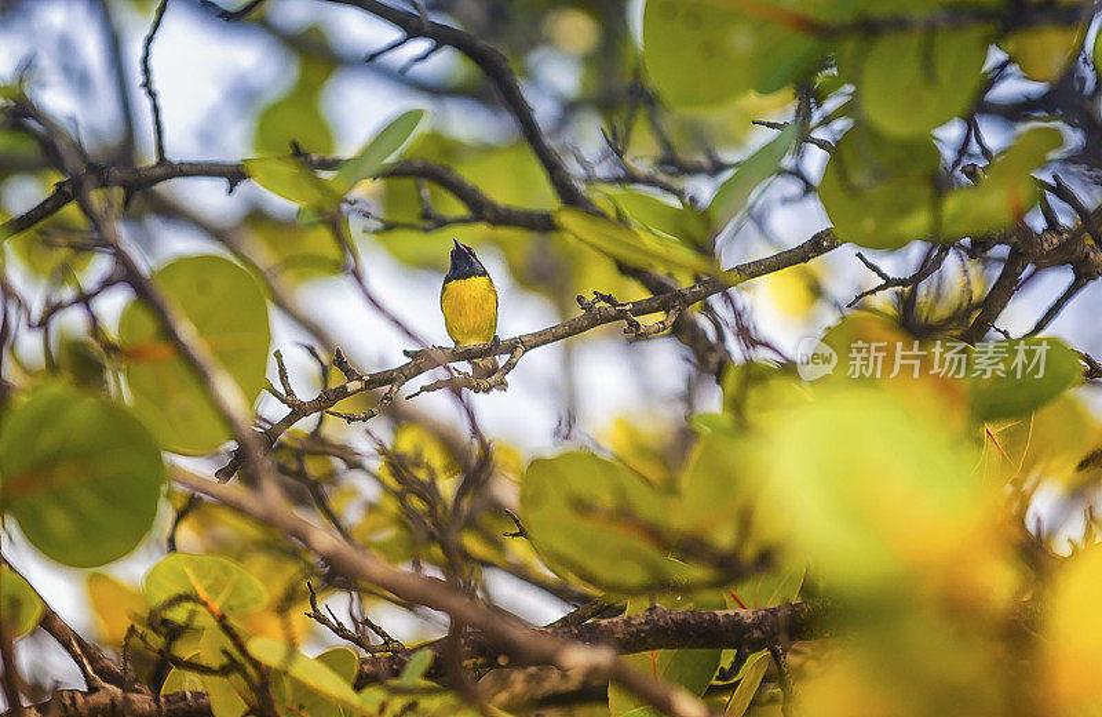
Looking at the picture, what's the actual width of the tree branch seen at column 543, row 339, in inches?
Around 0.5in
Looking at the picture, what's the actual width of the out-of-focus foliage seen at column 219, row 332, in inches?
Around 4.0in
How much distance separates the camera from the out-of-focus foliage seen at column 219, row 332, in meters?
Around 0.738m
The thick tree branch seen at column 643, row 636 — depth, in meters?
Around 0.789m
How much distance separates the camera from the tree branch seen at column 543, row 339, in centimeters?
Around 89.5cm
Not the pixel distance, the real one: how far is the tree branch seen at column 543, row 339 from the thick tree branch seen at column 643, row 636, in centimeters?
Around 25.0cm
